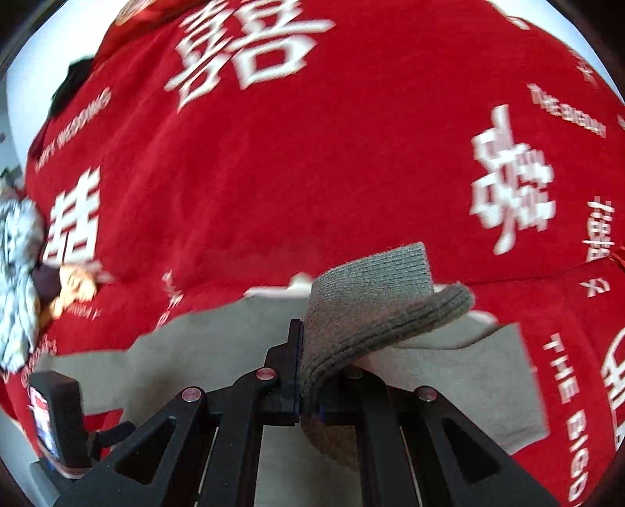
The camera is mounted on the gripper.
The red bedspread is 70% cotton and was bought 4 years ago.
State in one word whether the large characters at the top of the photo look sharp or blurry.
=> Blurry
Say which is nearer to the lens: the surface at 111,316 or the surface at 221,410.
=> the surface at 221,410
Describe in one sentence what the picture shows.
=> A black gripper is holding a folded grey knitted piece of fabric above a bed covered in red cloth with white characters, with more bundled fabrics at the left edge.
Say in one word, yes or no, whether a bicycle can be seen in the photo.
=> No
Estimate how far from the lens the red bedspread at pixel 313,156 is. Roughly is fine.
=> 263 mm
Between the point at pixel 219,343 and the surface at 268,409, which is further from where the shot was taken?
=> the point at pixel 219,343
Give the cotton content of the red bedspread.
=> 70% cotton
